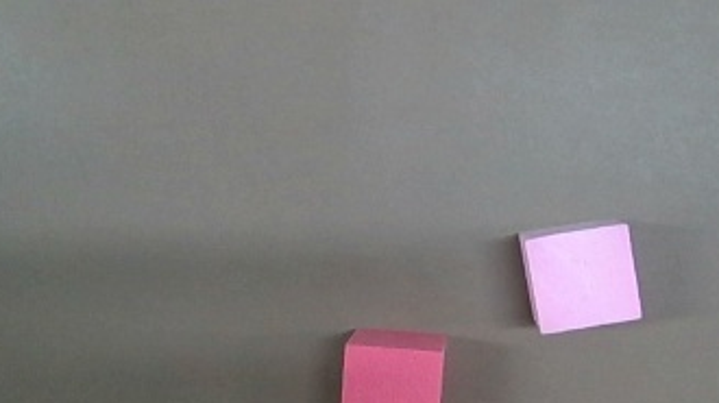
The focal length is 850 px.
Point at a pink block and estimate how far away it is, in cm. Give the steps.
Location: (393, 371)
Endpoints: (342, 382), (441, 391)
Apparent size = √((441 - 342)² + (391 - 382)²) = 99 px
Real size ≈ 6.1 cm
Depth = focal length × real size / apparent size = 850 × 6.1 / 99 = 52.4 cm
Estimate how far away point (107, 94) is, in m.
0.556
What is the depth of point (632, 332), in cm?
57.0
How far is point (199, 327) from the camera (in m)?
0.571
